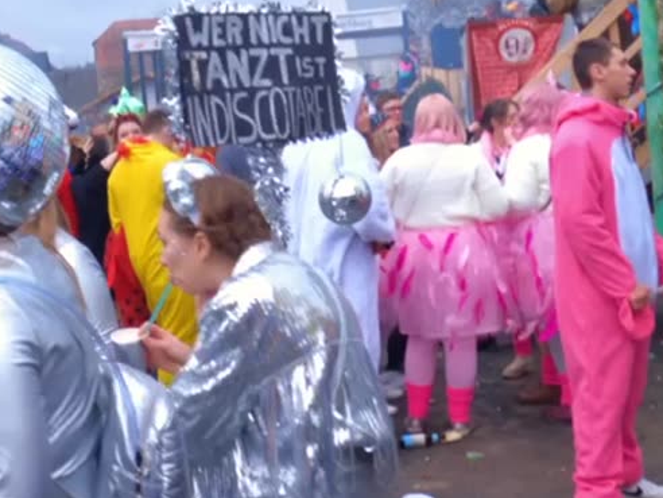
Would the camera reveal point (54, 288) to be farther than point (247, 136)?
No

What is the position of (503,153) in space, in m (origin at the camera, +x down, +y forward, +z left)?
(-0.68, 8.54, -1.21)

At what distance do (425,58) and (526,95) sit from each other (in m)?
17.8

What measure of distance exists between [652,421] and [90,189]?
13.7ft

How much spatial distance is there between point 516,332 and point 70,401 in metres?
5.83

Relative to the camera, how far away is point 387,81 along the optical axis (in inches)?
967

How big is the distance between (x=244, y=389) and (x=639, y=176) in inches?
124

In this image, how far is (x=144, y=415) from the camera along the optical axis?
2243mm

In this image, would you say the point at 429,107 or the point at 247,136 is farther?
the point at 429,107

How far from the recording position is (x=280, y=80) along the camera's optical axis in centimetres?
435

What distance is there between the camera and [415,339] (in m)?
7.08

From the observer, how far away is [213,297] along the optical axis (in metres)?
3.27

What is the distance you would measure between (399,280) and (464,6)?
2279cm

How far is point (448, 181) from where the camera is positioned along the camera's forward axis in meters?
7.12

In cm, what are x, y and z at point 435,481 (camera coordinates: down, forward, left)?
(120, 639, -53)

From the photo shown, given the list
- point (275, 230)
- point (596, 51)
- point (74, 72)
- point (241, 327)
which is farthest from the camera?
point (74, 72)

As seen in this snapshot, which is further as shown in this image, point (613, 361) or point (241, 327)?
point (613, 361)

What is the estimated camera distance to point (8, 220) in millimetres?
2167

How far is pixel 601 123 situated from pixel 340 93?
127 centimetres

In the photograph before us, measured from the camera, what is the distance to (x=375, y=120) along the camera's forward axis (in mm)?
15617

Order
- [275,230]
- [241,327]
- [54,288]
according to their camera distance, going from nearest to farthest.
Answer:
[54,288], [241,327], [275,230]

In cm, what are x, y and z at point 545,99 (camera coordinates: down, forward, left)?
(-96, 768, -135)

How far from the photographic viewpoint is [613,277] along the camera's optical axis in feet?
17.1
